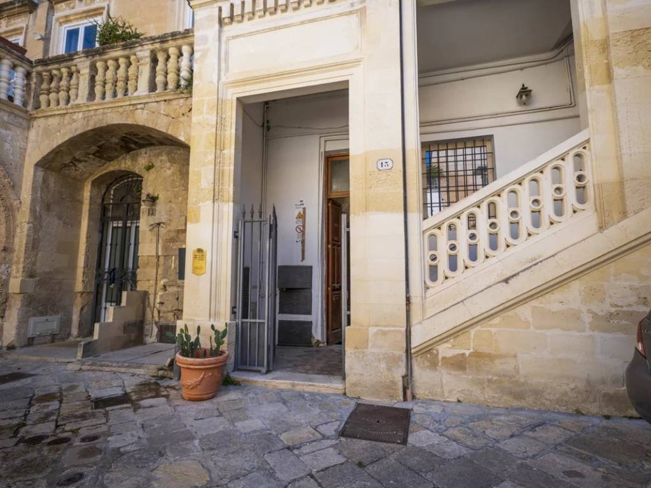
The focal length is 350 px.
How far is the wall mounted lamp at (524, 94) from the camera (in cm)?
562.1
